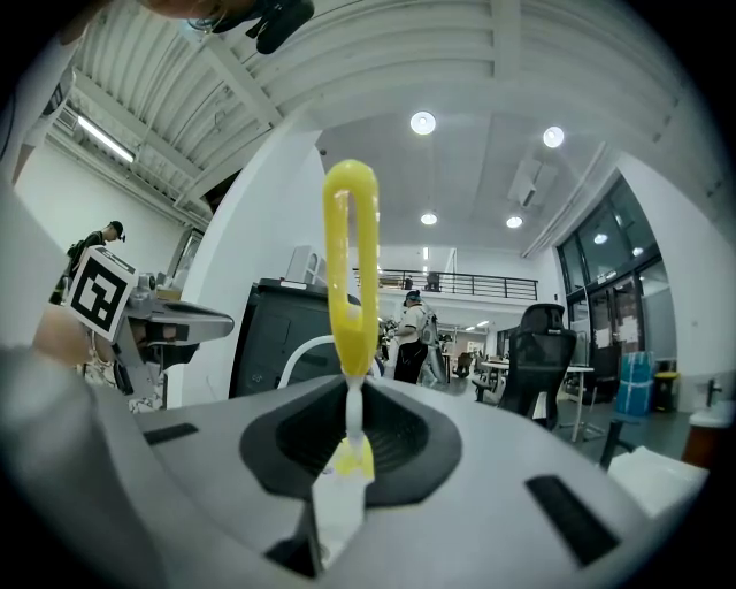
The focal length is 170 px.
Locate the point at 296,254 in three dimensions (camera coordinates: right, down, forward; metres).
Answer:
(-0.844, -0.513, 2.221)

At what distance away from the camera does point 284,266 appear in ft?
6.854

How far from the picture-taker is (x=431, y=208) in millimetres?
4832

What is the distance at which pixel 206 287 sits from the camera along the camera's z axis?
0.560m

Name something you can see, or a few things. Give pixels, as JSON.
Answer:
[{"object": "brush", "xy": [351, 259]}]

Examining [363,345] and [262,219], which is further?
[262,219]

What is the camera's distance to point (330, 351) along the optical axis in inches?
28.14

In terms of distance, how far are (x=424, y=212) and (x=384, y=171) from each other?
179.4 centimetres

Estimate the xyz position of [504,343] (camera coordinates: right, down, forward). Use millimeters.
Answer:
(4681, 1626, 4526)

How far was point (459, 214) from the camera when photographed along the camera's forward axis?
15.325 feet

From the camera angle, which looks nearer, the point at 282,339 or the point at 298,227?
the point at 282,339

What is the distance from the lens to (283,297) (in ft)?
2.573

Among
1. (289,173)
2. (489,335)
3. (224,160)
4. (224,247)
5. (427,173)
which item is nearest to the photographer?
(224,247)

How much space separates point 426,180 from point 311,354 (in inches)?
200.55

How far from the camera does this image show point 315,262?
233.5 cm

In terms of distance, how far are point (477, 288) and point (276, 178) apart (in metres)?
6.210

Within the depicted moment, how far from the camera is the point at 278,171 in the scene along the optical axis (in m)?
0.816

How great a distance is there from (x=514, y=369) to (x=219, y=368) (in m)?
1.500
